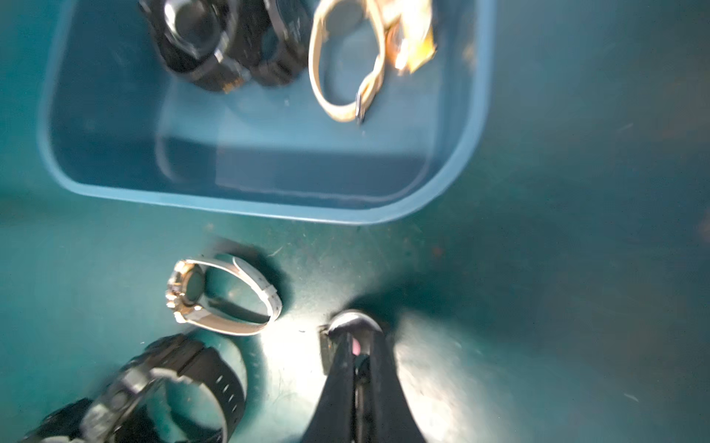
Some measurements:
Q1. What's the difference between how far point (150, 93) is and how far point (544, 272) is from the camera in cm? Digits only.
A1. 5.2

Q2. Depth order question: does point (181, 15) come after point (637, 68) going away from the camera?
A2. yep

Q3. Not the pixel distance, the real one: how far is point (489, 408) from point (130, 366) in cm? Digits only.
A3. 19.9

